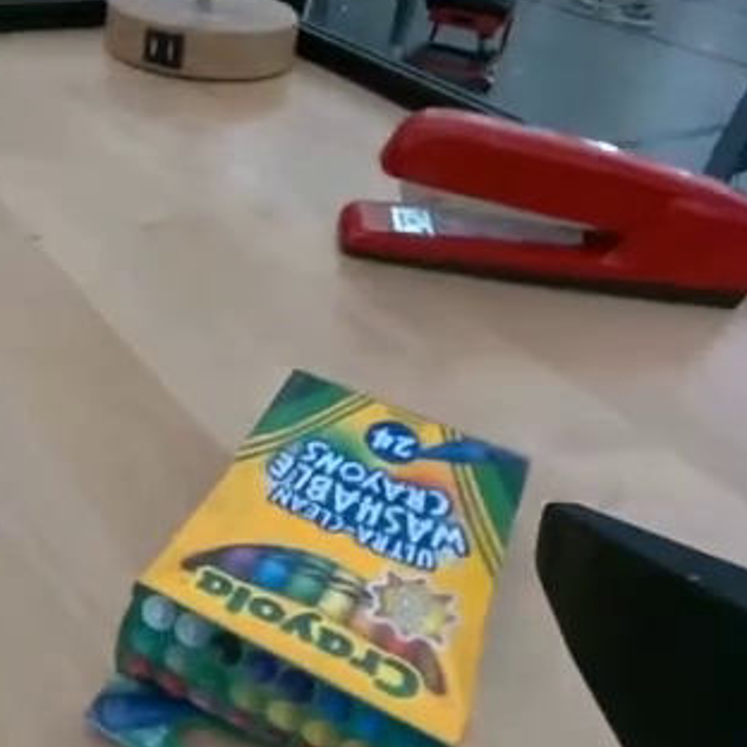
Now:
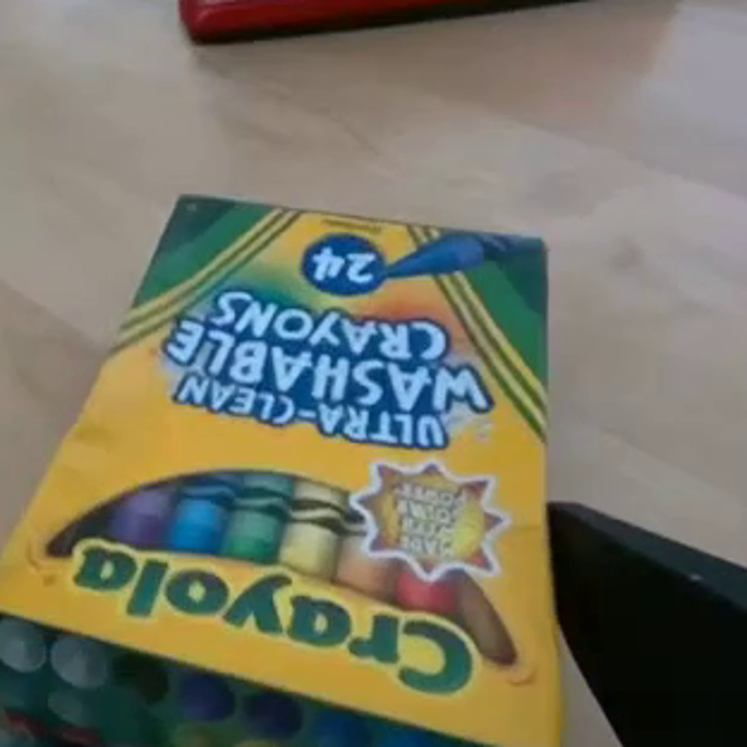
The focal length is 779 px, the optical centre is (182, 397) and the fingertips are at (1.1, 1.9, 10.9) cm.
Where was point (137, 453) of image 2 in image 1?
[241, 525]
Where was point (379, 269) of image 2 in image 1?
[415, 450]
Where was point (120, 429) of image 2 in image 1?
[233, 508]
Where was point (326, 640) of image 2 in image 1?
[337, 654]
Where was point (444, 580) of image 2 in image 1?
[412, 642]
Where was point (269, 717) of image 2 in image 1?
[294, 688]
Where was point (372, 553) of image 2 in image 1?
[373, 617]
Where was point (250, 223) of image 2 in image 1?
[337, 400]
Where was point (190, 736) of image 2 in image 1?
[243, 691]
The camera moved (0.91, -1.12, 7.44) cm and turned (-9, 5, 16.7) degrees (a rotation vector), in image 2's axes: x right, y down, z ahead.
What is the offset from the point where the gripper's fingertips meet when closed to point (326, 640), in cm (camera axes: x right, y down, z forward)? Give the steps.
Match in image 1: (337, 654)
Lens distortion: small
With the camera's turn undone = (337, 654) rotated by (9, -5, -16.7) degrees = (311, 480)
Shift in y = 480 - 640 = -160 px
Pixels from centre = 480 - 397 = 83 px
Depth = (focal length · move down - pixels from centre · move ahead) / shift = (779 · (-1.12) - 83 · 7.44) / (-160) = (-872.48 - 617.52) / (-160) = -1490 / (-160) = 9.3 cm
Right of the camera = (x - centre x) · depth / focal length = (326 - 182) · 9.3 / 779 = 1.7 cm
Down from the camera = (y - centre y) · depth / focal length = (640 - 397) · 9.3 / 779 = 2.9 cm
From the fingertips = (right, down, depth) - fingertips = (1.7, 2.9, 9.3) - (1.1, 1.9, 10.9) = (0.6, 1.0, -1.6) cm
Between the fingers? yes
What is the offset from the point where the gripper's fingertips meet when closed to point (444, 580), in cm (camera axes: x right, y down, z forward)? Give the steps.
Match in image 1: (412, 642)
Lens distortion: small
With the camera's turn undone = (412, 642) rotated by (9, -5, -16.7) degrees = (375, 448)
Shift in y = 448 - 580 = -132 px
Pixels from centre = 448 - 397 = 51 px
Depth = (focal length · move down - pixels from centre · move ahead) / shift = (779 · (-1.12) - 51 · 7.44) / (-132) = (-872.48 - 379.44) / (-132) = -1251.92 / (-132) = 9.5 cm
Right of the camera = (x - centre x) · depth / focal length = (444 - 182) · 9.5 / 779 = 3.2 cm
Down from the camera = (y - centre y) · depth / focal length = (580 - 397) · 9.5 / 779 = 2.2 cm
From the fingertips = (right, down, depth) - fingertips = (3.2, 2.2, 9.5) - (1.1, 1.9, 10.9) = (2.1, 0.3, -1.4) cm
Between the fingers? maybe
